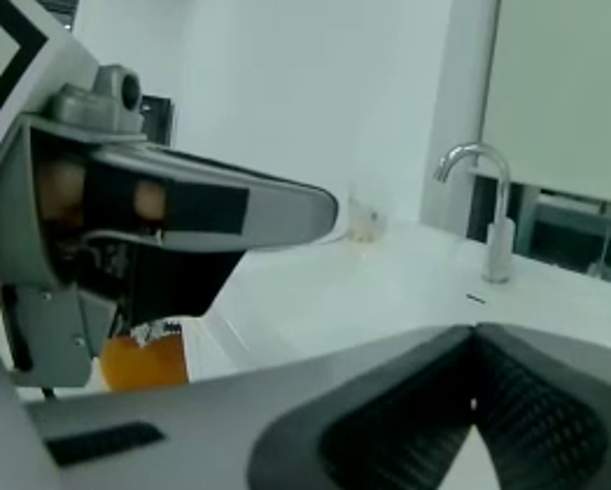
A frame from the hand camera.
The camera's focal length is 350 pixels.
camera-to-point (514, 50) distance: 69 cm
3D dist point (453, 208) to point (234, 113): 131 cm
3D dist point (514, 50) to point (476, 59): 11 cm
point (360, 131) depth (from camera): 98 cm
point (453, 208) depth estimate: 91 cm
